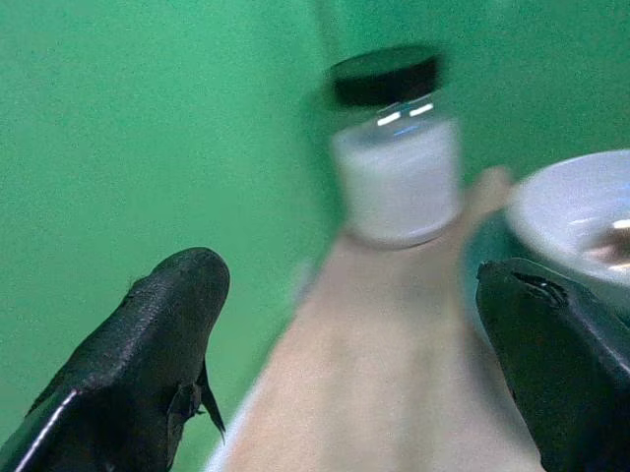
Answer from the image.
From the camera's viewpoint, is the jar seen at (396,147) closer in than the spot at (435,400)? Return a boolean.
false
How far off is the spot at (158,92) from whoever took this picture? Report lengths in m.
about 0.194 m
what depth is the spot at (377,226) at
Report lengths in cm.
about 32.7 cm
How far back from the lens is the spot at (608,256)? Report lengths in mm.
about 250 mm
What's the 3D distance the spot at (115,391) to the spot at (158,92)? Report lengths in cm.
about 17.3 cm
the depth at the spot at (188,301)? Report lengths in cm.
about 7.6 cm
